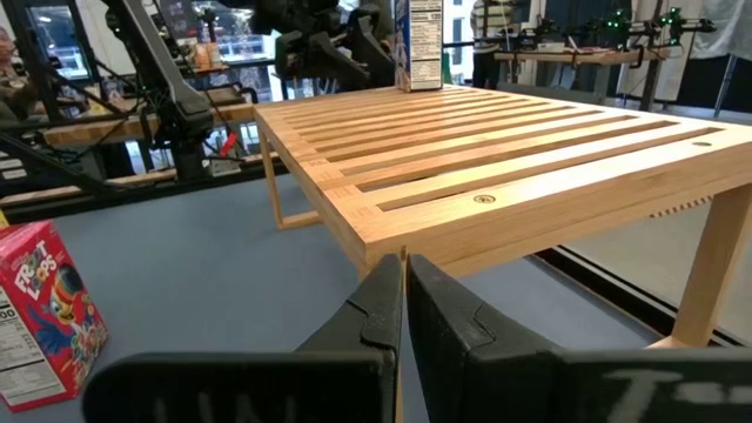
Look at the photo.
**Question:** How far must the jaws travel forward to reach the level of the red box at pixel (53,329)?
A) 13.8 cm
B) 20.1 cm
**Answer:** A)

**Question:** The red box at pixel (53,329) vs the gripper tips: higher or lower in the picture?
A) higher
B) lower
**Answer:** B)

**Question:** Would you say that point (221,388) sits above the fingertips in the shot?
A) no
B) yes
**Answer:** A)

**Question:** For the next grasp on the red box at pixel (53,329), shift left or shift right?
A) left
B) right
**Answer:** A)

